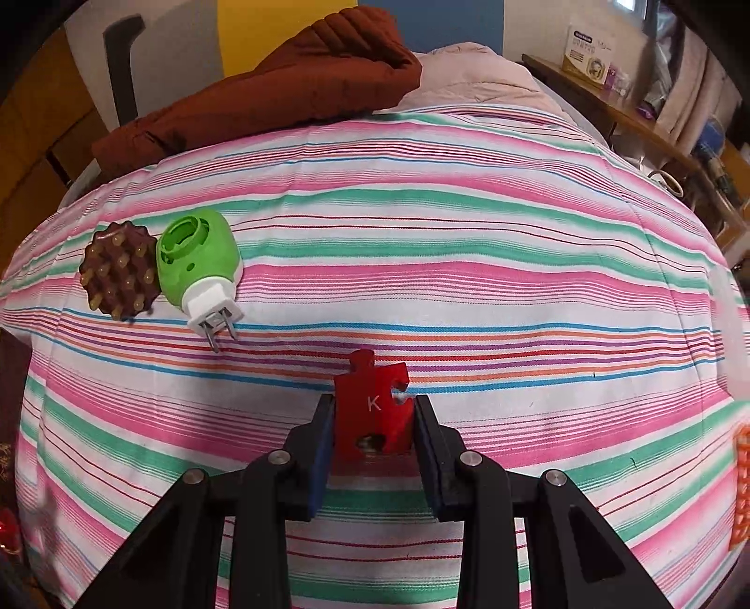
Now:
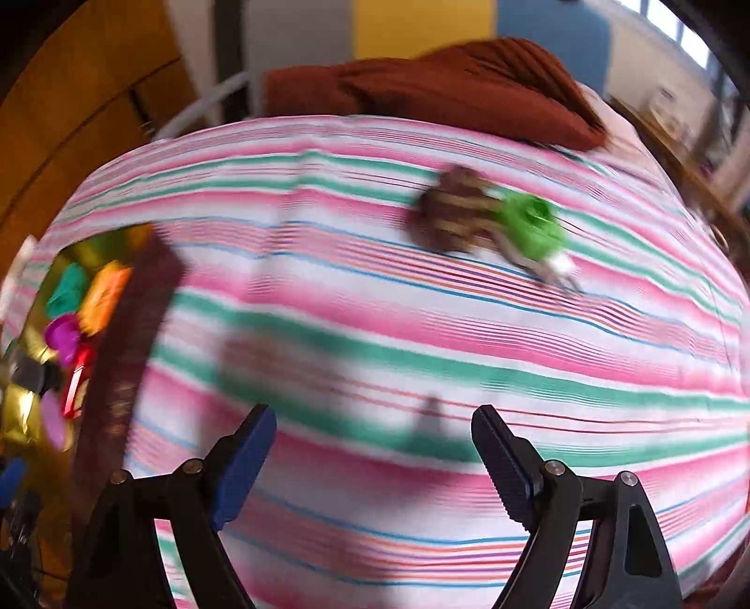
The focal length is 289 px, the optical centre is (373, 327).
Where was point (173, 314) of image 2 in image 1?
[24, 390]
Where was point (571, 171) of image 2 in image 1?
[367, 137]
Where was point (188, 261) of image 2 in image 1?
[31, 346]
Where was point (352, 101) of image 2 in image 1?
[158, 148]
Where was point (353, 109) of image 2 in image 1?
[158, 156]
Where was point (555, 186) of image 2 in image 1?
[317, 167]
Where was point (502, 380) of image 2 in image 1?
[138, 458]
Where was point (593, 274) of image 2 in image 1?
[315, 288]
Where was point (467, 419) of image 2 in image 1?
[115, 491]
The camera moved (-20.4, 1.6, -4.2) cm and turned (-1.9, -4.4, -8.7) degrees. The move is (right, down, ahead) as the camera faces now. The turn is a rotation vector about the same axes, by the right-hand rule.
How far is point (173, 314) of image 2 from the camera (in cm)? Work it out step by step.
Same point in image 1: (24, 390)
Lens distortion: too large to triangulate
Depth ≈ 18.3 cm
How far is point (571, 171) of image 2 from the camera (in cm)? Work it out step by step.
Same point in image 1: (367, 137)
Lens distortion: too large to triangulate
Depth ≈ 25.1 cm
